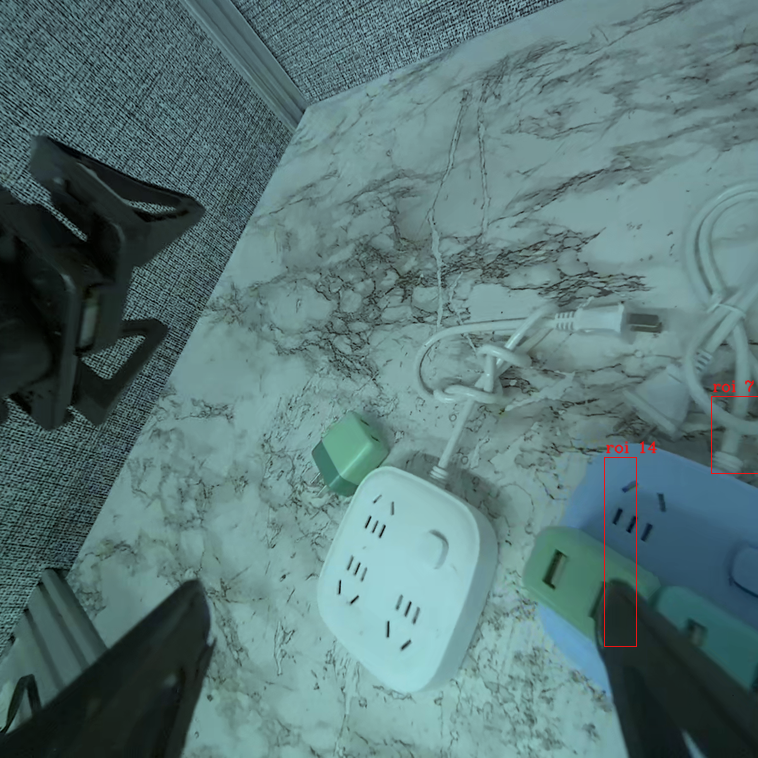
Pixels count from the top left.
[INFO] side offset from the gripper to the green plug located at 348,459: 4.8 cm left
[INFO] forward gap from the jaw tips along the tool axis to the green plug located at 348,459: 18.9 cm
